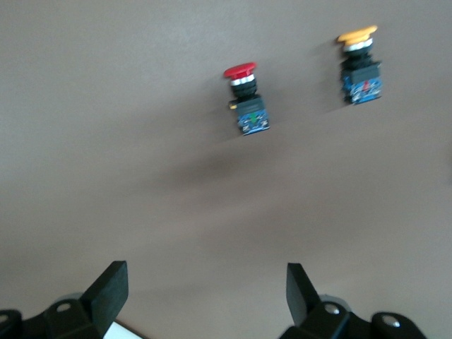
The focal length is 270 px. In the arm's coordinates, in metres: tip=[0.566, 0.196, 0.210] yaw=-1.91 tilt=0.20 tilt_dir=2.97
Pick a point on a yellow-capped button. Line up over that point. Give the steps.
Yellow-capped button: pixel (360, 63)
Spot straight below the gripper: (212, 165)
Gap right in the image ≈ 0.174 m
Gap up in the image ≈ 0.126 m
Image right, in the arm's axes = (cos(yaw), sin(yaw)) = (cos(-1.91), sin(-1.91)) = (-0.333, -0.943)
Image up, in the arm's axes = (-sin(yaw), cos(yaw)) = (0.943, -0.333)
Move = gap right * image right + gap up * image up = 0.174 * (-0.333, -0.943) + 0.126 * (0.943, -0.333) = (0.061, -0.206) m
New position = tip + move = (0.566, 0.196) + (0.061, -0.206) = (0.627, -0.010) m
Length of the move = sqrt(0.061^2 + (-0.206)^2) = 0.215 m
Lined up to begin with (within 0.02 m)? 0.215 >= 0.02, so no
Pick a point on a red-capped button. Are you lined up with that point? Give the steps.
Red-capped button: pixel (244, 98)
Spot straight below the gripper: (212, 165)
Gap right in the image ≈ 0.041 m
Gap up in the image ≈ 0.089 m
Image right, in the arm's axes = (cos(yaw), sin(yaw)) = (cos(-1.91), sin(-1.91)) = (-0.333, -0.943)
Image up, in the arm's axes = (-sin(yaw), cos(yaw)) = (0.943, -0.333)
Move = gap right * image right + gap up * image up = 0.041 * (-0.333, -0.943) + 0.089 * (0.943, -0.333) = (0.070, -0.068) m
New position = tip + move = (0.566, 0.196) + (0.070, -0.068) = (0.636, 0.128) m
Length of the move = sqrt(0.070^2 + (-0.068)^2) = 0.098 m
Lined up (within 0.02 m)? 0.098 >= 0.02, so no
